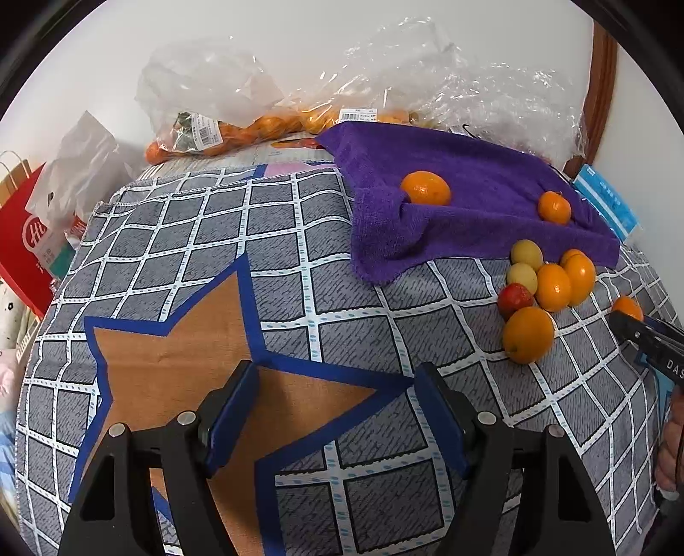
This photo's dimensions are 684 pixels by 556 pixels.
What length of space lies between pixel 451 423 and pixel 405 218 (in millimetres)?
109

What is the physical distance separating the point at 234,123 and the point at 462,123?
32.2 cm

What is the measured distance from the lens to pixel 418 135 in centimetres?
27.5

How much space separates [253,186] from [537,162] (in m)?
0.418

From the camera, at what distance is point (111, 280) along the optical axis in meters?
0.143

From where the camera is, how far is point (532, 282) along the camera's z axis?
0.467ft

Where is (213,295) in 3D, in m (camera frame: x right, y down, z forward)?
(-0.072, -0.001, 0.140)

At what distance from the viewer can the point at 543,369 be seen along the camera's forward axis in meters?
0.116

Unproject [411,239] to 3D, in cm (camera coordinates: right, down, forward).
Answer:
(4.2, -3.3, 14.4)

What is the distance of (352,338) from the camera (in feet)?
0.418

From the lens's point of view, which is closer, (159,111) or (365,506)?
(365,506)

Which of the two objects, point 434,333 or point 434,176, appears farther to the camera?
point 434,176

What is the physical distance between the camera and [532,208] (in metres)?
0.234

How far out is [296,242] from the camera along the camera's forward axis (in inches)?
6.72

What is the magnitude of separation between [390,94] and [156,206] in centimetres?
34.8

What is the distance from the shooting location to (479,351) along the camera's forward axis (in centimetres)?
12.4

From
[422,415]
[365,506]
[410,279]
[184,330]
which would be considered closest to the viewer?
[365,506]
